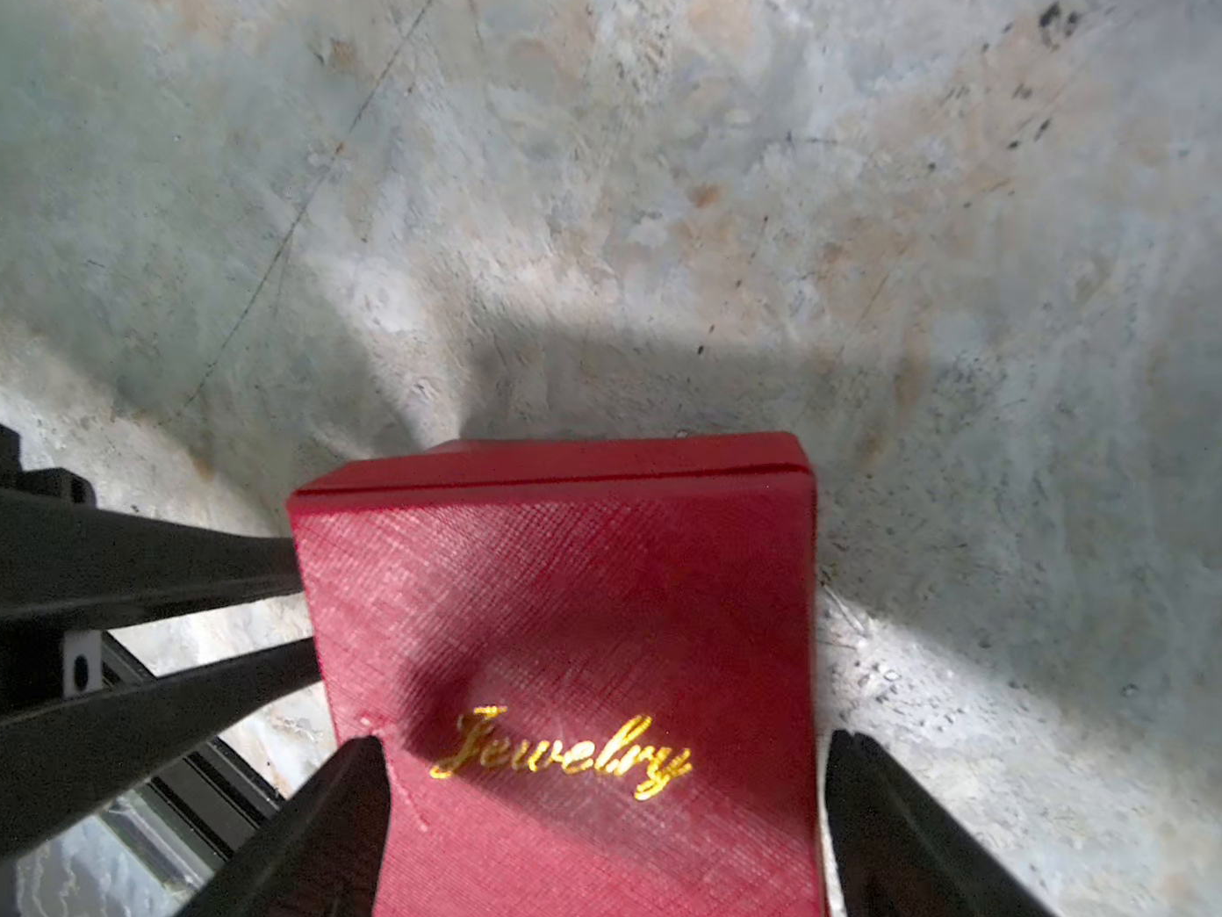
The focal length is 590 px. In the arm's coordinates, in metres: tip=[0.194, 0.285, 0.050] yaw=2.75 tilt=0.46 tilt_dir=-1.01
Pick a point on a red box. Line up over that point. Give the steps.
Red box: pixel (547, 591)
Spot straight below the gripper: (598, 772)
Offset right in the picture ≈ -0.007 m
Offset up in the picture ≈ 0.030 m
Picture right, in the arm's axes = (cos(yaw), sin(yaw)) = (cos(2.75), sin(2.75)) = (-0.924, 0.382)
Picture up, in the arm's axes = (-sin(yaw), cos(yaw)) = (-0.382, -0.924)
Move = offset right × picture right + offset up × picture up = -0.007 × (-0.924, 0.382) + 0.030 × (-0.382, -0.924) = (-0.005, -0.030) m
Goal = tip + move = (0.194, 0.285) + (-0.005, -0.030) = (0.189, 0.255) m
Distance to move = √((-0.005)² + (-0.030)²) = 0.030 m
Lined up already (within 0.02 m)? 0.030 ≥ 0.02, so no
